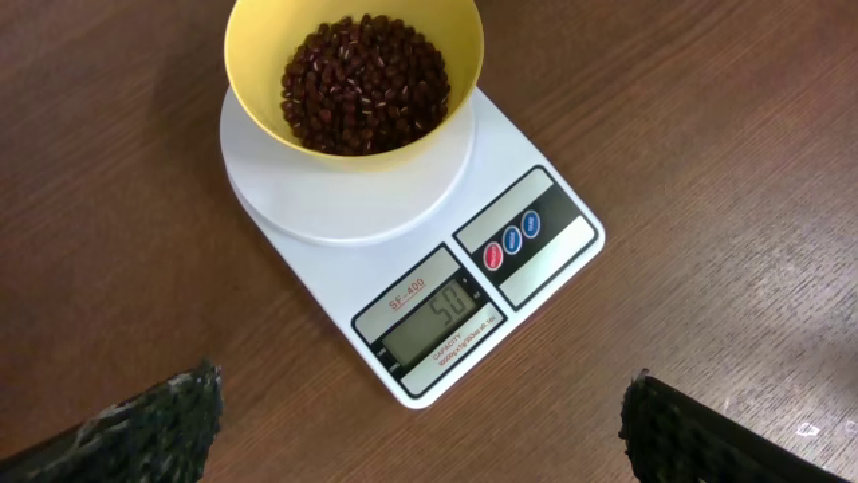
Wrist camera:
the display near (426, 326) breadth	2.0 centimeters.
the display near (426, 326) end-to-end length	5.1 centimeters.
